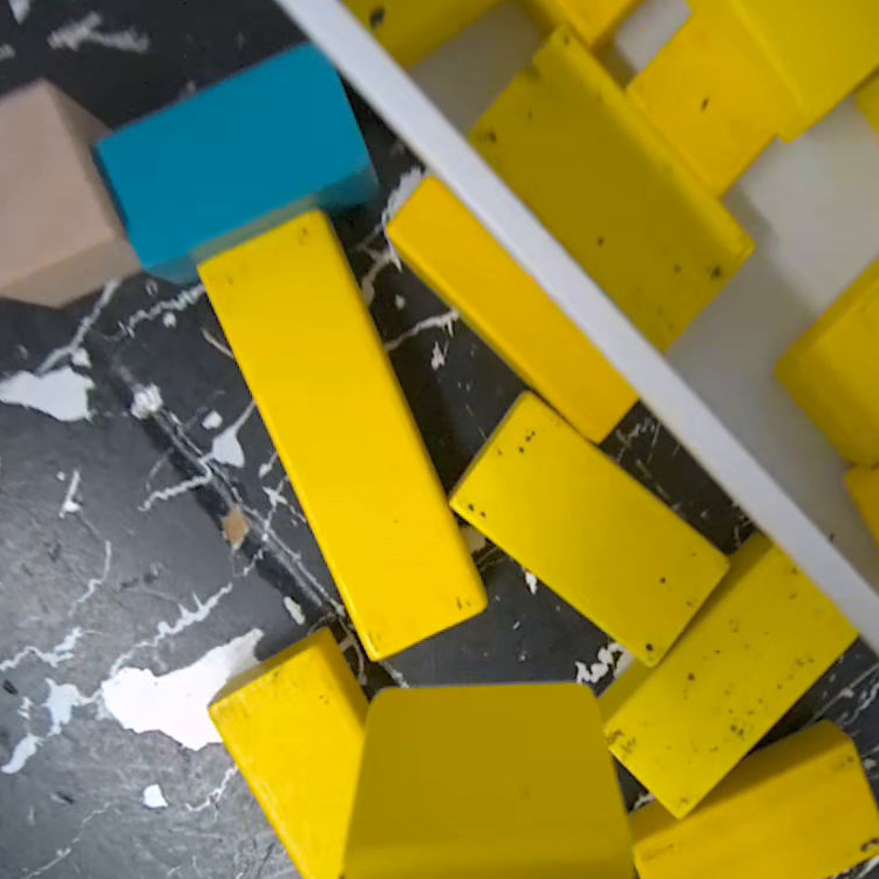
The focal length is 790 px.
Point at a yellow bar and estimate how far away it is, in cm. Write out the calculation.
Pixel: (279, 284)
Edges: (283, 464), (406, 409)
Span in the image = √((406 - 283)² + (464 - 409)²) = 135 px
Physical span ≈ 2.9 cm
Depth = focal length · physical span / span in the image = 790 · 2.9 / 135 = 17.0 cm
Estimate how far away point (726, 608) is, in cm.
18.1
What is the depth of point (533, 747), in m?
0.08
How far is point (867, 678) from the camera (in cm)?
20.1
